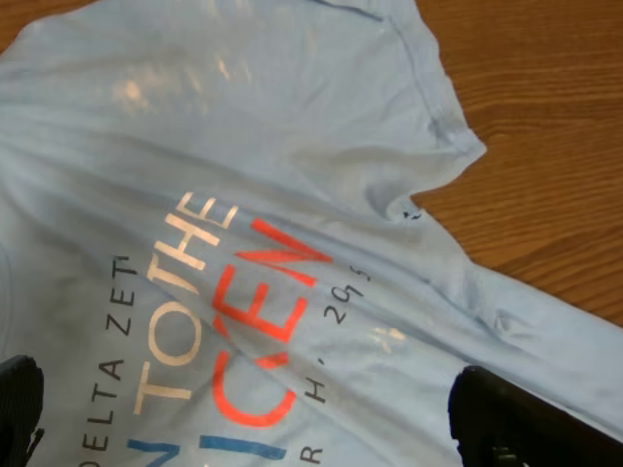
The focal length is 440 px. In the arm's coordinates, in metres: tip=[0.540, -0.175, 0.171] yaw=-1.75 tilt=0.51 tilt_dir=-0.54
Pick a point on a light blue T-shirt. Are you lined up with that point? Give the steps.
Light blue T-shirt: pixel (178, 242)
Where the gripper would land: (191, 288)
Offset right in the image ≈ -0.008 m
Offset up in the image ≈ 0.028 m
Image right, in the arm's axes = (cos(yaw), sin(yaw)) = (cos(-1.75), sin(-1.75)) = (-0.178, -0.984)
Image up, in the arm's axes = (-sin(yaw), cos(yaw)) = (0.984, -0.178)
Move = offset right × image right + offset up × image up = -0.008 × (-0.178, -0.984) + 0.028 × (0.984, -0.178) = (0.029, 0.003) m
New position = tip + move = (0.540, -0.175) + (0.029, 0.003) = (0.569, -0.172) m
Length of the move = √(0.029² + 0.003²) = 0.029 m
Lined up (within 0.02 m)? 0.029 ≥ 0.02, so no
